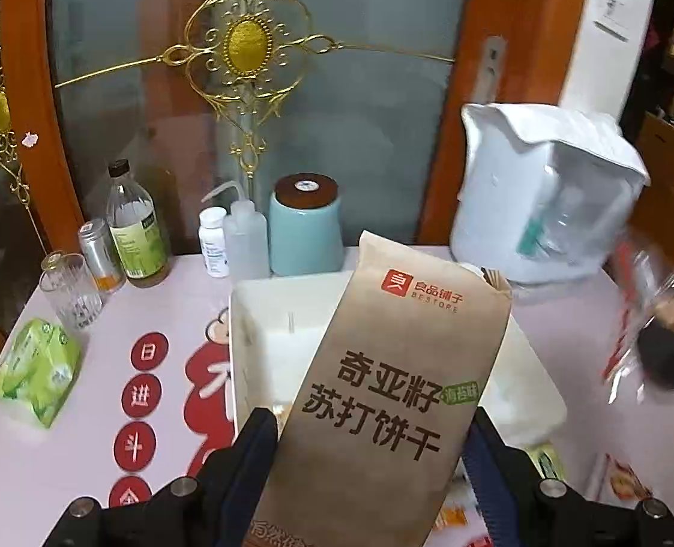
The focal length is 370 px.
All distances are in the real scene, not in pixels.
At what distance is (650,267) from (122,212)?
21.88 inches

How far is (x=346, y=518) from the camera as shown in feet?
0.30

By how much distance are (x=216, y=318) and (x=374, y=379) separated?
0.42m

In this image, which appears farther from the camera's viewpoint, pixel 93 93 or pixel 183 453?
pixel 93 93

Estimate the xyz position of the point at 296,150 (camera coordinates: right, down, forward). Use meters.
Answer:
(-0.063, -0.191, 0.548)

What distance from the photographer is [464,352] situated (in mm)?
110

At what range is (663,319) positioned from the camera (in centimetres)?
10.5

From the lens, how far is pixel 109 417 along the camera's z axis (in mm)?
356

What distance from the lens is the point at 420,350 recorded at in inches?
4.44

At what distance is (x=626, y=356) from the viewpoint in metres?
0.12

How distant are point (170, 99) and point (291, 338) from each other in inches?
15.15

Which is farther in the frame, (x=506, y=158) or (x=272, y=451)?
(x=506, y=158)

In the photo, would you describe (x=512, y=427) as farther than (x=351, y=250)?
No

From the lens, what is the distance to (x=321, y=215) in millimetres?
485

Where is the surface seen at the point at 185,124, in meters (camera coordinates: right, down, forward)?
(-0.224, -0.226, 0.485)

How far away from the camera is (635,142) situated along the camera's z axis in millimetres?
1518

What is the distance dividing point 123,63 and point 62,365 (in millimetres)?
418

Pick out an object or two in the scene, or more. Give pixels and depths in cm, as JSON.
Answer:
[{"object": "brown cracker bag", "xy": [390, 408], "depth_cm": 10.6}, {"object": "white bin", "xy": [269, 330], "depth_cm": 46.3}]
